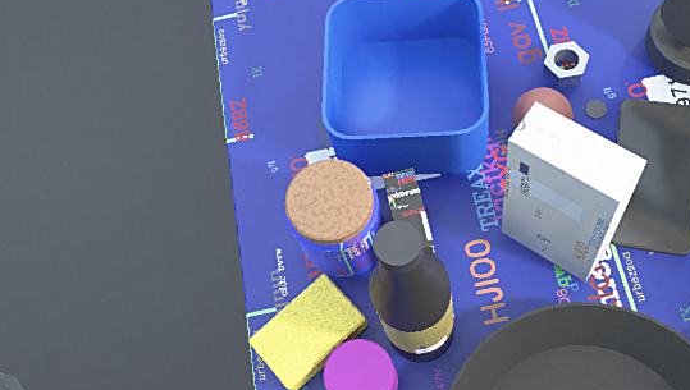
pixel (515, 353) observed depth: 670 mm.
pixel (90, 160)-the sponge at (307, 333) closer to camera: The sponge at (307, 333).
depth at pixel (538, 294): 702 mm.
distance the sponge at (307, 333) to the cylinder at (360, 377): 64 mm.
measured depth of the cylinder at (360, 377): 659 mm.
